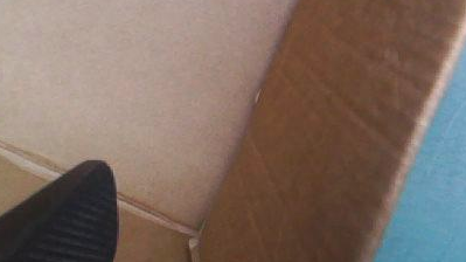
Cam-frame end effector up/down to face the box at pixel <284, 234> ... Down
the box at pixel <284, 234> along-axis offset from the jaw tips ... 2 centimetres
